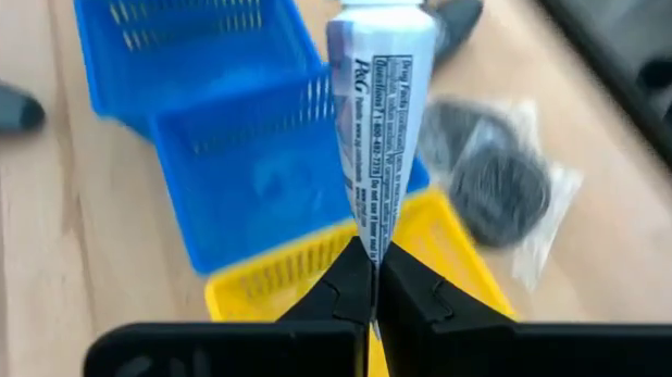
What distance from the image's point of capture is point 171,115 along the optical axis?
22.3 cm

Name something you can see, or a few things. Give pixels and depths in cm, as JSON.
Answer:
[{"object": "small white tube", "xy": [376, 112], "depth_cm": 7.8}]

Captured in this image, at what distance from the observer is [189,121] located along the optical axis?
0.770ft

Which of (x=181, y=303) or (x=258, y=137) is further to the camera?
(x=258, y=137)

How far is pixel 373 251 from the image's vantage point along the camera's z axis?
0.089 m

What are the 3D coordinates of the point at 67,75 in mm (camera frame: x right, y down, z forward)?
(-222, -94, 286)

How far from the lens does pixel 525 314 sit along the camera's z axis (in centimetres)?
25.7

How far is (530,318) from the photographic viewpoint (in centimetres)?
25.7

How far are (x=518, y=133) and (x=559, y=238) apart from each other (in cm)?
9.7

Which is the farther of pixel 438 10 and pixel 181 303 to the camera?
pixel 438 10

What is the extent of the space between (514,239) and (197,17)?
12.36 inches

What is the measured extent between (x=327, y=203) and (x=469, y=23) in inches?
8.68

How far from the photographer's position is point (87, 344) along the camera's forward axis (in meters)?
0.212

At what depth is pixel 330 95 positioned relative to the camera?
27.3cm

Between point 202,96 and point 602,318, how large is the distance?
0.331 metres

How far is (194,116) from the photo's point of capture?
0.233m

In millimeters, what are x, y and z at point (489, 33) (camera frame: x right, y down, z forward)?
(165, -167, 377)

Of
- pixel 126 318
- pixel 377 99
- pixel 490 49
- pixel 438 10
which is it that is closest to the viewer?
pixel 377 99
